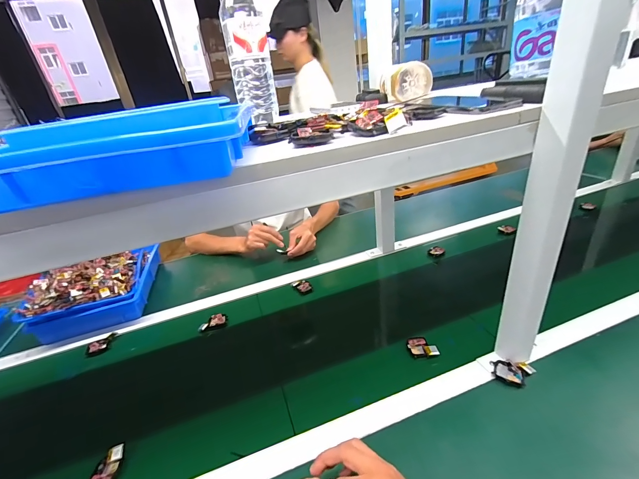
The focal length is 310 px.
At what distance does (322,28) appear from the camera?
227.9 cm

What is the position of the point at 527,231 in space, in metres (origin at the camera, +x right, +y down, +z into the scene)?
(0.288, -0.011, 0.425)

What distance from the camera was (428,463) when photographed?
45.1 centimetres

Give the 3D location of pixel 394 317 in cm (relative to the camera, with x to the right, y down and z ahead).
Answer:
(23.1, 23.8, 94.0)

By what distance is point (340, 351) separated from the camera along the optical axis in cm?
109.5

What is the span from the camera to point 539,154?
0.382 m

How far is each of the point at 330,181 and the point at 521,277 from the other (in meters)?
0.338

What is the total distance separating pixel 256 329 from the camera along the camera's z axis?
108.8cm

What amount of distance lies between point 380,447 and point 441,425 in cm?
10.1

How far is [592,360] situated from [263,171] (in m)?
0.612

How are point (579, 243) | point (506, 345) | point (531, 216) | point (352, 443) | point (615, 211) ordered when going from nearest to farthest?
point (352, 443)
point (531, 216)
point (506, 345)
point (615, 211)
point (579, 243)

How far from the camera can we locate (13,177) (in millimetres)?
223

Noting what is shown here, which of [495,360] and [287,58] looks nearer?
[495,360]

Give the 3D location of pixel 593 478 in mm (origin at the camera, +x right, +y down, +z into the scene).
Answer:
(344, 300, 385)

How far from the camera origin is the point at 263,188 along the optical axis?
31.0 centimetres

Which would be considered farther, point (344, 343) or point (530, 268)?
point (344, 343)

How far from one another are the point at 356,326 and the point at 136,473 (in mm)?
721

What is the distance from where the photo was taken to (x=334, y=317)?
3.682ft

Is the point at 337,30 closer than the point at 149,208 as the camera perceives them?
No

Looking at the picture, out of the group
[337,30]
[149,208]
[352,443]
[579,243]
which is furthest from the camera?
[337,30]

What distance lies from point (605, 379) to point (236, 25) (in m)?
0.772

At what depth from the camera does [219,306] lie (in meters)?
0.780

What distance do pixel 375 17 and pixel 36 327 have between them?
0.999 metres
